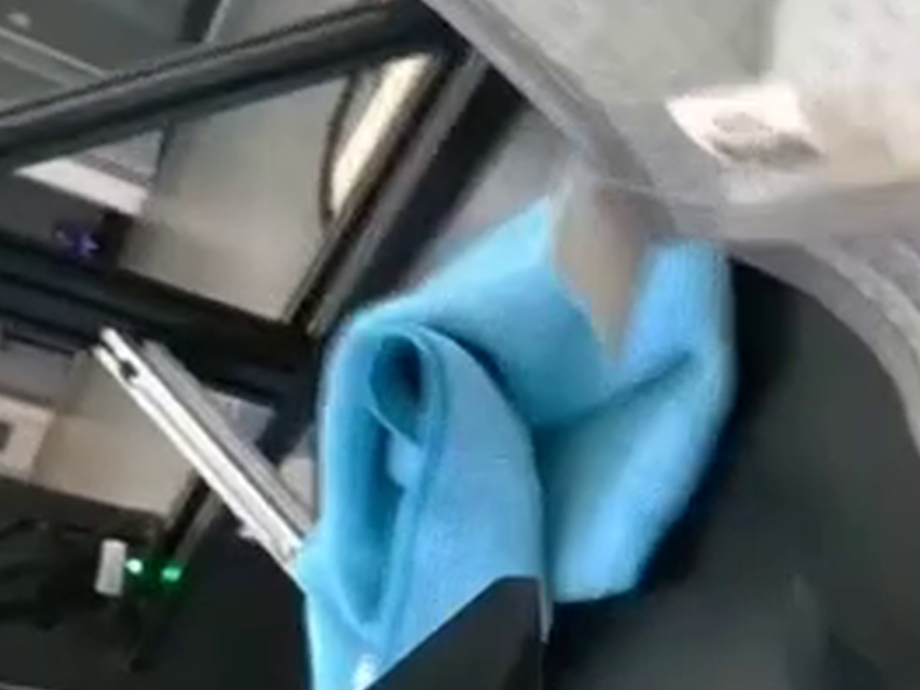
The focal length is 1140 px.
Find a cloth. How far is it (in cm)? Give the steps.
Pixel: (515, 439)
Edges: (434, 278), (569, 601)
Span in pixels = sqrt((569 - 434)**2 + (601 - 278)**2) = 350 px
Physical span ~ 9.0 cm
Depth = focal length * physical span / span in pixels = 1140 * 9.0 / 350 = 29.3 cm
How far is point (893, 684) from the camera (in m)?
0.080
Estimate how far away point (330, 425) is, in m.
0.337
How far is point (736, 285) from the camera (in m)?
0.284
